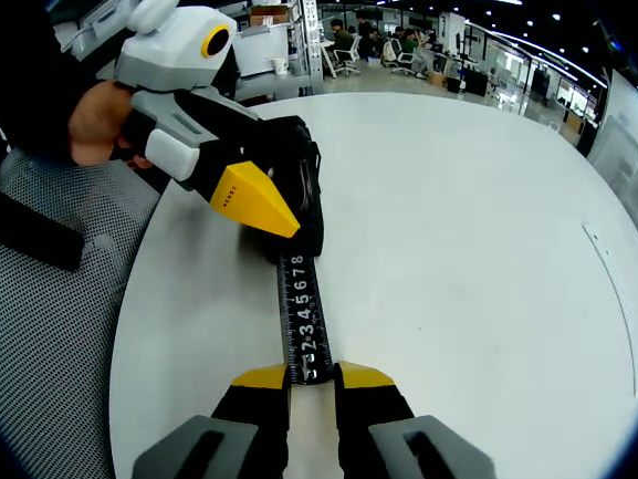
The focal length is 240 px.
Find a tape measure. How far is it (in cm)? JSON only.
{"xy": [305, 344], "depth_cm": 12.0}
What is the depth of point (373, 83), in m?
2.725
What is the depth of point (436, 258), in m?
0.161
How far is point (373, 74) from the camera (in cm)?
308.5
